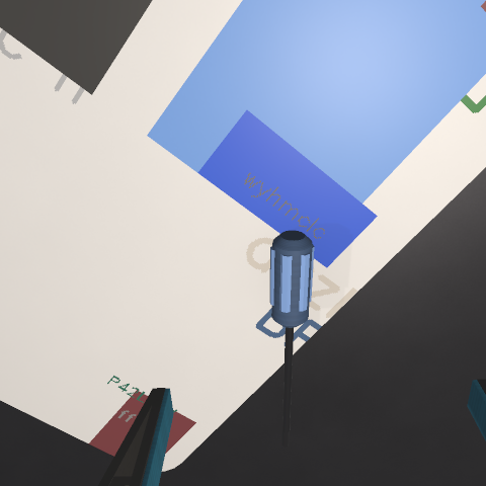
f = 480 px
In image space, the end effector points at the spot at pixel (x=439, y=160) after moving up.
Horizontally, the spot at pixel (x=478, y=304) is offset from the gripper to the right.
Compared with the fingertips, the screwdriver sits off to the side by 3mm left.
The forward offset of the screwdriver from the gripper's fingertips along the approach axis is 69mm.
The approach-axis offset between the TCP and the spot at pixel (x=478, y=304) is 87mm.
